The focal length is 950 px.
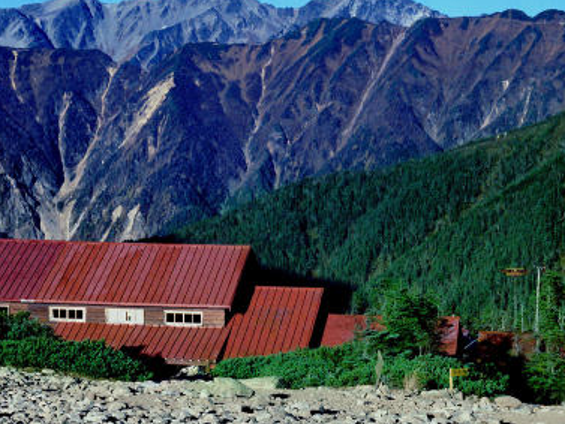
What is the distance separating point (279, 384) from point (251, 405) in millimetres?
5415

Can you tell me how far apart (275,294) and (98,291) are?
878cm

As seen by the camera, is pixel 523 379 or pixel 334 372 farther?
pixel 523 379

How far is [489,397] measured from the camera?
2397 centimetres

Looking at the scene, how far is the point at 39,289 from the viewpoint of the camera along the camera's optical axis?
157 ft

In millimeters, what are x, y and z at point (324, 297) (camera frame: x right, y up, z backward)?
(2089, -4274, -47962)

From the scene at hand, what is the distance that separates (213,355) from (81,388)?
2039cm

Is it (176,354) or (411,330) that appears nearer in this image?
(411,330)

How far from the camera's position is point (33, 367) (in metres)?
25.9

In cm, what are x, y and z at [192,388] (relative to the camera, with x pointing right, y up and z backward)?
(-218, -427, -2311)

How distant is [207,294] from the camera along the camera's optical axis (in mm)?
45510

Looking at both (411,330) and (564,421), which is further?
(411,330)

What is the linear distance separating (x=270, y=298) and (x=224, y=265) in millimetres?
2823

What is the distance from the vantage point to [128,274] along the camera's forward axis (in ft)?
156

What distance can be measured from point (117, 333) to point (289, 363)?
17.8 meters

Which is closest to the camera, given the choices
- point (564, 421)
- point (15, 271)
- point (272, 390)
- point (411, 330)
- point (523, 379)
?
point (564, 421)

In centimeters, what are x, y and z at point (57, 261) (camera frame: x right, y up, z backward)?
(-1177, -260, -4959)

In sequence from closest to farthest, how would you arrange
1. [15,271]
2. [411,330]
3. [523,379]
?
[411,330]
[523,379]
[15,271]

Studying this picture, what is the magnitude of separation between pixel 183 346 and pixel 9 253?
41.4ft

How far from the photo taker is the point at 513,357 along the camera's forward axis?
159 feet

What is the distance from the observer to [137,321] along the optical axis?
46.5 m

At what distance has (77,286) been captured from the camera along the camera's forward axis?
4768 cm

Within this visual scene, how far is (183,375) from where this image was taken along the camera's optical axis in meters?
35.2
